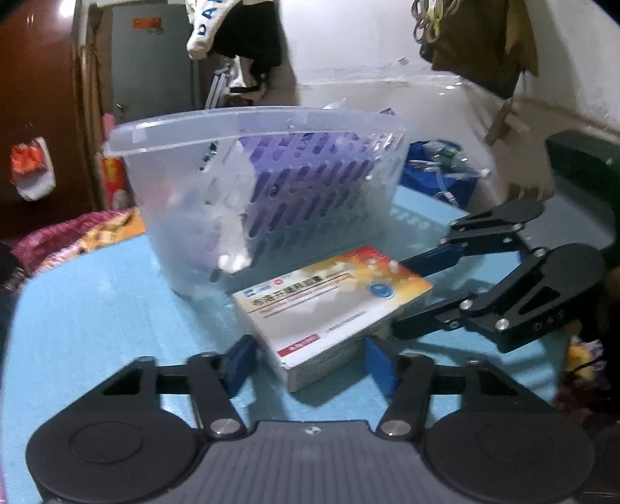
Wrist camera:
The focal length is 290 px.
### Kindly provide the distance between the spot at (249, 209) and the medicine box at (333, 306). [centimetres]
The distance is about 8.4 centimetres.

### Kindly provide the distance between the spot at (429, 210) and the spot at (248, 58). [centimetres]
The distance is about 120.5 centimetres.

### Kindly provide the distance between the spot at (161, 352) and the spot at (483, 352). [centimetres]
The distance is about 21.9 centimetres.

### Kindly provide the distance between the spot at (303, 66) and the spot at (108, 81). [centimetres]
The distance is about 181.9 centimetres.

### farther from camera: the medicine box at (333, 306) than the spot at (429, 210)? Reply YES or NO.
NO

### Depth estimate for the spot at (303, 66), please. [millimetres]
It's 1042 millimetres away.

